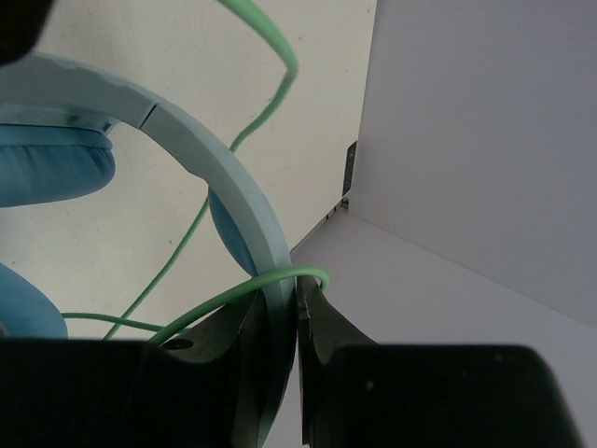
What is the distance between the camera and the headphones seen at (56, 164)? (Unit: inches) 4.6 in
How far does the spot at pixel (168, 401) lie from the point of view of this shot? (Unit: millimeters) 44 mm
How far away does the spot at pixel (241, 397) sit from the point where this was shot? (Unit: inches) 3.0 in
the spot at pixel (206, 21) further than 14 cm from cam yes
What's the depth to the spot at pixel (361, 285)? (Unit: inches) 25.6 in
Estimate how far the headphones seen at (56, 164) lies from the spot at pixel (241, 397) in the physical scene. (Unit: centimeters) 9.5 cm
